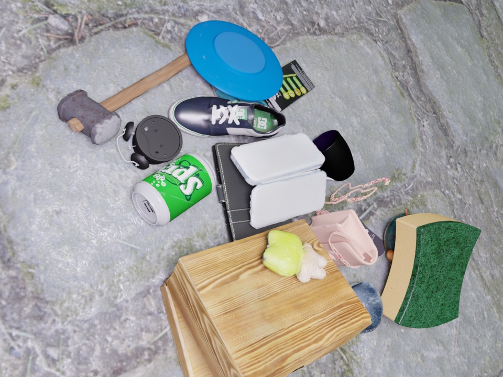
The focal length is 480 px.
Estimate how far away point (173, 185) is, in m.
0.820
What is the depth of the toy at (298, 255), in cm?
80.9
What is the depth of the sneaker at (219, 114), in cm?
95.4
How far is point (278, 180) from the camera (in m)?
0.939
